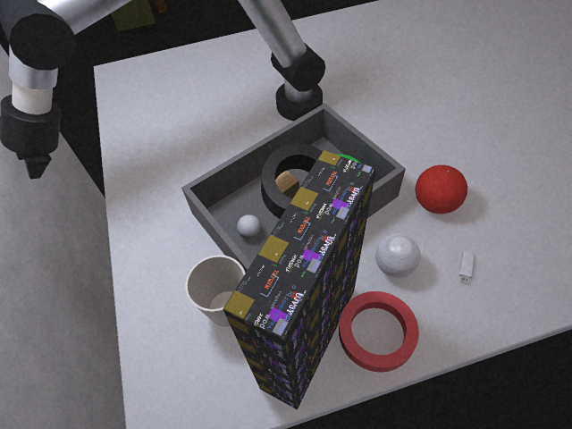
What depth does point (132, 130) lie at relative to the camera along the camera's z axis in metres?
0.886

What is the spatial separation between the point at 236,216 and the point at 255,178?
0.087 m

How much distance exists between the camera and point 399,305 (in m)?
0.626

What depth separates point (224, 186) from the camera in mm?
754

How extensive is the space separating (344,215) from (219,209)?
403 mm

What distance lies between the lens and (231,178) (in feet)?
2.460

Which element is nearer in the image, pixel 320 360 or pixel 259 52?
pixel 320 360

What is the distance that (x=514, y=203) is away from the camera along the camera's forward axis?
0.739 meters

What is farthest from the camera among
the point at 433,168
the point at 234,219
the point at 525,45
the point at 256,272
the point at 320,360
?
the point at 525,45

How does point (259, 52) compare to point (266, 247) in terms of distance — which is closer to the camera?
point (266, 247)

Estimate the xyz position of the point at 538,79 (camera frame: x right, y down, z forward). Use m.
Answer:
(0.522, -0.278, 0.903)

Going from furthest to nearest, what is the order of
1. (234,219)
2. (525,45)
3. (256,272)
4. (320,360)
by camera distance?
(525,45), (234,219), (320,360), (256,272)

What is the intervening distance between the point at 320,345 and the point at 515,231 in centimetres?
39.1

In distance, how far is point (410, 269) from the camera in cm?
63.3

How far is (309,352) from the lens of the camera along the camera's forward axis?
48.3cm

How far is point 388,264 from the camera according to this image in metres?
0.634

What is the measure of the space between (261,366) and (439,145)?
556mm

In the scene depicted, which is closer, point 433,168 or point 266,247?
point 266,247

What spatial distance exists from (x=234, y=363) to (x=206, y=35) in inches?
85.54

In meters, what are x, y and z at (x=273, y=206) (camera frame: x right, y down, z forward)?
(-0.020, -0.011, 0.661)

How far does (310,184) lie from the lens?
0.418 meters

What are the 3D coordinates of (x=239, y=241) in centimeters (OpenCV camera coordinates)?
(-7.8, 4.5, 72.4)

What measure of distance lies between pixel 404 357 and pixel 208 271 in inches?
11.54
